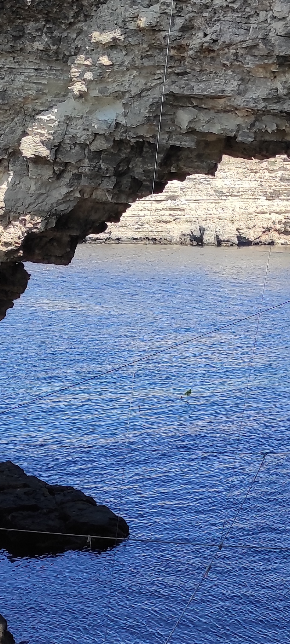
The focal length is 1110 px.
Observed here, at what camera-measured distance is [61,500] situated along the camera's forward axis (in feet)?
120

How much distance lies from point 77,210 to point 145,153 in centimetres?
264

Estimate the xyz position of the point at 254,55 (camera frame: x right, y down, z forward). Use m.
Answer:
(2.13, -5.05, 22.17)

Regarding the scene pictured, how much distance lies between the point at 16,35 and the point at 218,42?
466cm

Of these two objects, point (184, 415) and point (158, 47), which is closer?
point (158, 47)

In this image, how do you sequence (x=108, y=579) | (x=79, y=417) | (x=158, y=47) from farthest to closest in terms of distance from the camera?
(x=79, y=417) → (x=108, y=579) → (x=158, y=47)

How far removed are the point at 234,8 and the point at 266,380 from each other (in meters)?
35.4

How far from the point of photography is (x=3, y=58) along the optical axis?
2455 cm

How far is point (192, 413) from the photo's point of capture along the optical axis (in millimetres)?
49098

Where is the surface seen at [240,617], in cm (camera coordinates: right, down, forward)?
(256, 793, 2900)

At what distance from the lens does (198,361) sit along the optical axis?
59.5m

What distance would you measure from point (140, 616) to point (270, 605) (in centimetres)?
368

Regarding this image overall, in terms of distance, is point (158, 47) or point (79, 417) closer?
point (158, 47)

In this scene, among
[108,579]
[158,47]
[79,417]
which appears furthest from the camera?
[79,417]

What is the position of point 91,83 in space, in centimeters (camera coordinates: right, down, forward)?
(-107, -480, 2377)

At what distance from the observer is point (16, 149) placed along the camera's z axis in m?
24.9

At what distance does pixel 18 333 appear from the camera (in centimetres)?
6405

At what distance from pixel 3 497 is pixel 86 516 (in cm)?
311

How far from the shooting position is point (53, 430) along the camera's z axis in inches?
1843

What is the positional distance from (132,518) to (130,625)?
8.14m

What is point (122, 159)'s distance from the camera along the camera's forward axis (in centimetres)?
2500

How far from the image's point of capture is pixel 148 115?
23854mm

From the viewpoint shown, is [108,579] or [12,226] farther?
[108,579]
